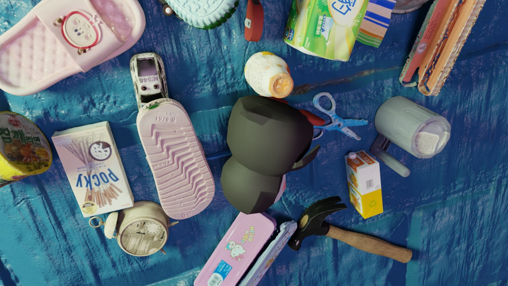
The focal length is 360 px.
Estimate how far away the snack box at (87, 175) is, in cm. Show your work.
Edge pixels: (79, 126), (107, 212)
Actual size across the line of sight ~ 14.5 cm
Size in pixels = sqrt((107 - 79)**2 + (212 - 126)**2) = 90 px
Depth = focal length * actual size / size in pixels = 360 * 14.5 / 90 = 58.0 cm
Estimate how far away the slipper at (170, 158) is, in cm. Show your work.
Edge pixels: (157, 99), (195, 215)
Actual size across the line of sight ~ 19.7 cm
Size in pixels = sqrt((195 - 157)**2 + (215 - 99)**2) = 122 px
Depth = focal length * actual size / size in pixels = 360 * 19.7 / 122 = 58.1 cm
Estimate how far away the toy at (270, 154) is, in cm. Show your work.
Edge pixels: (256, 95), (256, 213)
Actual size across the line of sight ~ 18.2 cm
Size in pixels = 213 - 95 = 118 px
Depth = focal length * actual size / size in pixels = 360 * 18.2 / 118 = 55.5 cm
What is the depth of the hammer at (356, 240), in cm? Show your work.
Edge pixels: (290, 238), (412, 252)
Actual size across the line of sight ~ 26.5 cm
Size in pixels = sqrt((412 - 290)**2 + (252 - 238)**2) = 123 px
Depth = focal length * actual size / size in pixels = 360 * 26.5 / 123 = 77.6 cm
